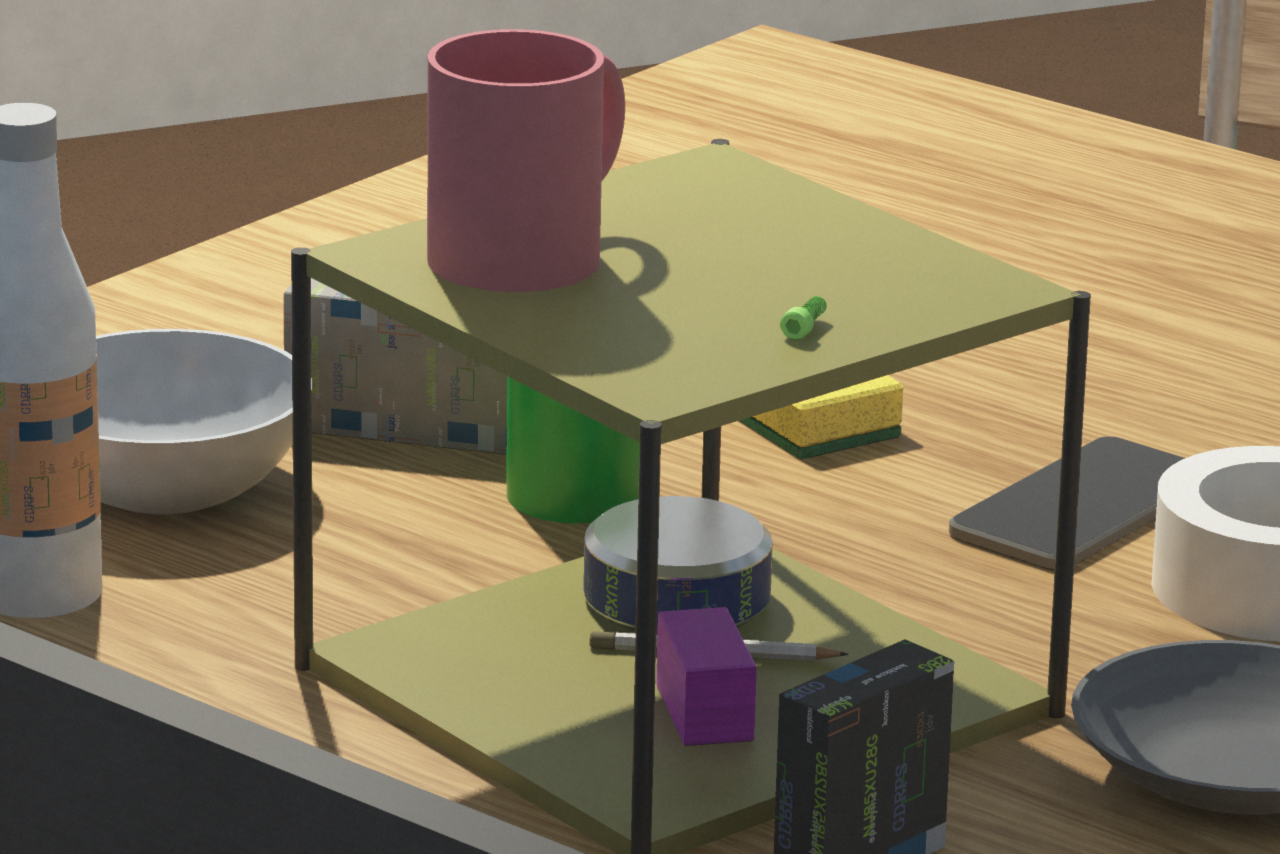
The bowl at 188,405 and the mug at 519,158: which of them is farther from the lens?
The bowl.
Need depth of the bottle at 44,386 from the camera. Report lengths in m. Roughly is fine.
About 2.2 metres.
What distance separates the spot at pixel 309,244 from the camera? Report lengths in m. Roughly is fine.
About 2.6 metres.
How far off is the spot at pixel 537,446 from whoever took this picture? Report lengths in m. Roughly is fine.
About 2.3 metres.
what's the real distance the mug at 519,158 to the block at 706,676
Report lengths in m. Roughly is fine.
About 0.2 metres.
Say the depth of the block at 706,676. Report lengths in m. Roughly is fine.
About 2.1 metres.
